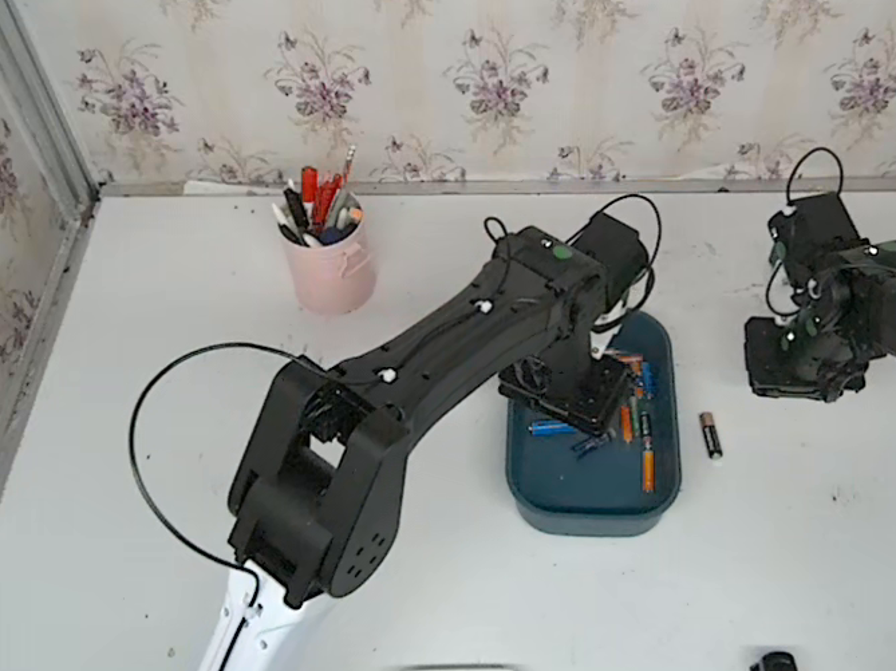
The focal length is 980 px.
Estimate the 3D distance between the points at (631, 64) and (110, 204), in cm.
67.6
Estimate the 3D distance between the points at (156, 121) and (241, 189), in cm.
13.3
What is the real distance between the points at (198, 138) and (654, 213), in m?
0.623
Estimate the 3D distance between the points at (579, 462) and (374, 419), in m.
0.442
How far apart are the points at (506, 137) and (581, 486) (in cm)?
47.1
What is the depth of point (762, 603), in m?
0.900
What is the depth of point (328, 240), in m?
1.031
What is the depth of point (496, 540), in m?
0.936
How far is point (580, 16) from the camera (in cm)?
110.2
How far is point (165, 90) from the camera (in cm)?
116.2
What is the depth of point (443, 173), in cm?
125.9
